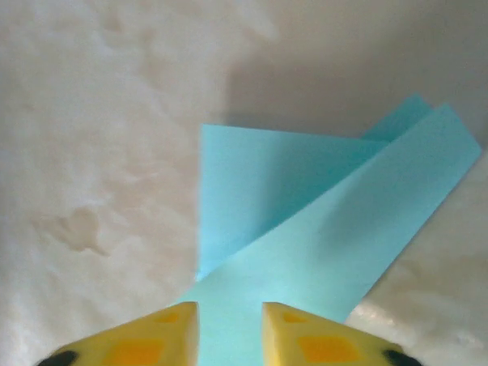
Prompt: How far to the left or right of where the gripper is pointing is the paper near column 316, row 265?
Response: It's 2.7 cm to the right.

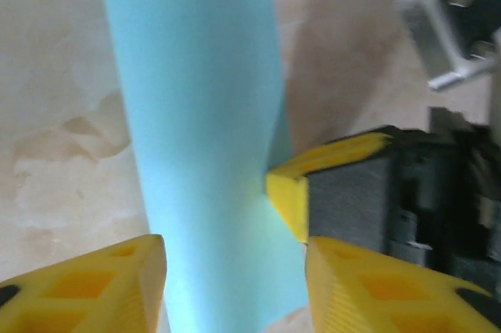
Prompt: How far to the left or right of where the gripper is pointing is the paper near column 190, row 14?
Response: It's 2.0 cm to the left.

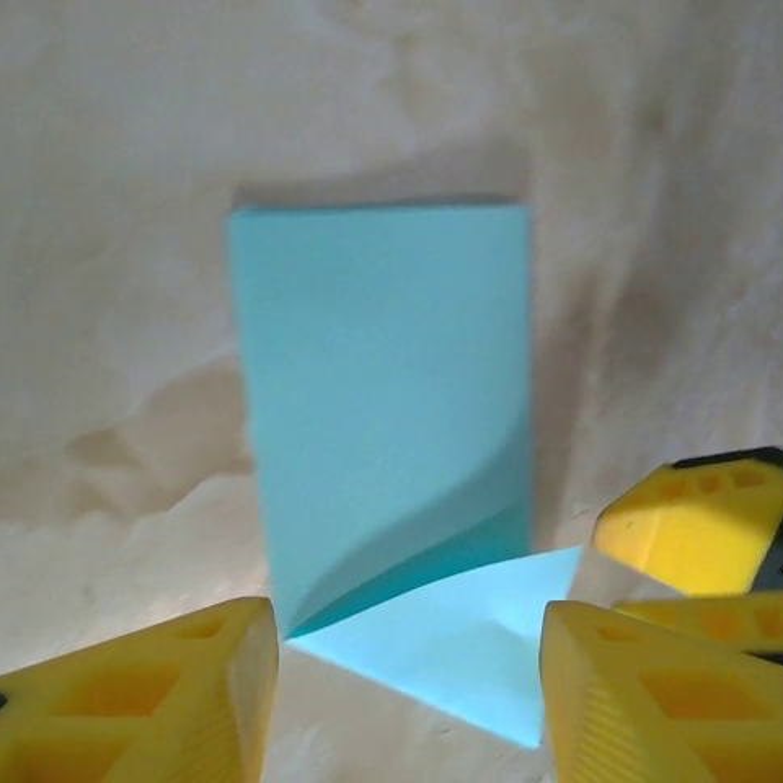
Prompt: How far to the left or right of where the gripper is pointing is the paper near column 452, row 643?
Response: It's 1.3 cm to the right.

